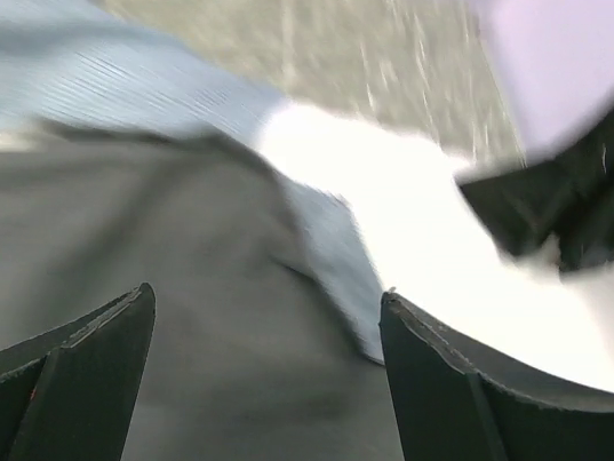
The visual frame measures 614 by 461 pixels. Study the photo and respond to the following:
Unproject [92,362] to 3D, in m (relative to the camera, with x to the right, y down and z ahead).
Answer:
(-0.050, 0.030, 0.100)

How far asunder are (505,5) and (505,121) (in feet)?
0.700

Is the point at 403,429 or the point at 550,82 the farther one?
the point at 550,82

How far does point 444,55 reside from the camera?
2.253ft

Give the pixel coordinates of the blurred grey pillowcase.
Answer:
(149, 244)

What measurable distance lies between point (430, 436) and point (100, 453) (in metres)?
0.078

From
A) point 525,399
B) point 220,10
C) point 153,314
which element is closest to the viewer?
point 525,399

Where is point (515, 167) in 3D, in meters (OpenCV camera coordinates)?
(0.125, -0.038, 0.276)

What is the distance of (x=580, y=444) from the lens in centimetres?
5.1

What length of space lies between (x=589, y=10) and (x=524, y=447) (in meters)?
0.772

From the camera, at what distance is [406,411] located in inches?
4.70

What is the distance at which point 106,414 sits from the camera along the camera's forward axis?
0.354ft

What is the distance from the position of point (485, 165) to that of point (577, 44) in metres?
0.224

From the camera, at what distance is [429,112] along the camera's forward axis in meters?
0.631

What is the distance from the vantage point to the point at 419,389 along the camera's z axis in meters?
0.108

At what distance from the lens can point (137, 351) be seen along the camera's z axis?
0.430 ft

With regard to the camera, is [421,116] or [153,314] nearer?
[153,314]

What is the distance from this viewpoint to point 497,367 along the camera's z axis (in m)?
0.086
